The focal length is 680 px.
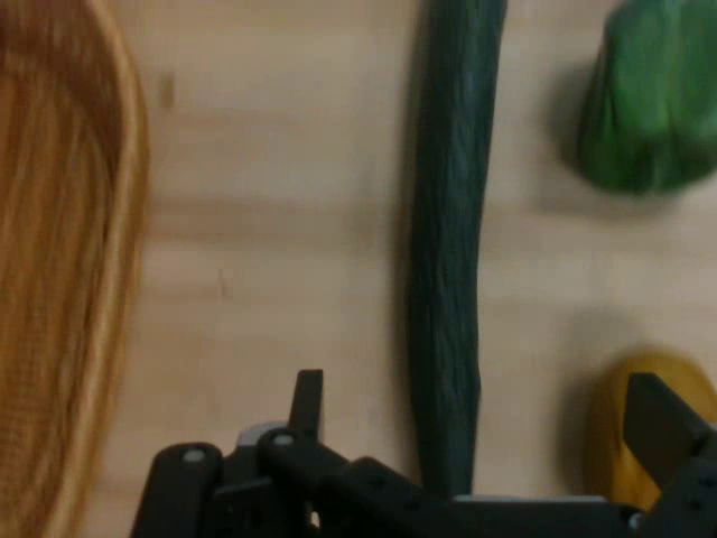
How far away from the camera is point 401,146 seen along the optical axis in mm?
374

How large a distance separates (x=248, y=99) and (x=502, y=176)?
149 millimetres

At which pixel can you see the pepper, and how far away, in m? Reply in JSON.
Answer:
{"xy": [651, 101], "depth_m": 0.304}

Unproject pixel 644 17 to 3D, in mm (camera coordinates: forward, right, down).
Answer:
(309, 129, -113)

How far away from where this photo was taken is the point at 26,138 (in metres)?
0.38

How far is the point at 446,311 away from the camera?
1.080 ft

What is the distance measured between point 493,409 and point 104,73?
0.824 ft

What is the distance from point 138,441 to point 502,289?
208mm

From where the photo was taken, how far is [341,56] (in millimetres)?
384

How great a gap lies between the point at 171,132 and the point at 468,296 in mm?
191

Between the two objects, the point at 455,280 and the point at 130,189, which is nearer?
the point at 130,189

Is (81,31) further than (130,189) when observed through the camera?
Yes

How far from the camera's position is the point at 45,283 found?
1.212 feet

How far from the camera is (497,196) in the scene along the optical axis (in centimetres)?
36.5

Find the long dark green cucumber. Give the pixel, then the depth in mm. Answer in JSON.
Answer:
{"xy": [448, 247], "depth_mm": 328}

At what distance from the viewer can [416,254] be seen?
33.8 centimetres

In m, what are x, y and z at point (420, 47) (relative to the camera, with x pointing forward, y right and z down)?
(0.382, 0.034, -0.124)

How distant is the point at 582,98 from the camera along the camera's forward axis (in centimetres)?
37.0
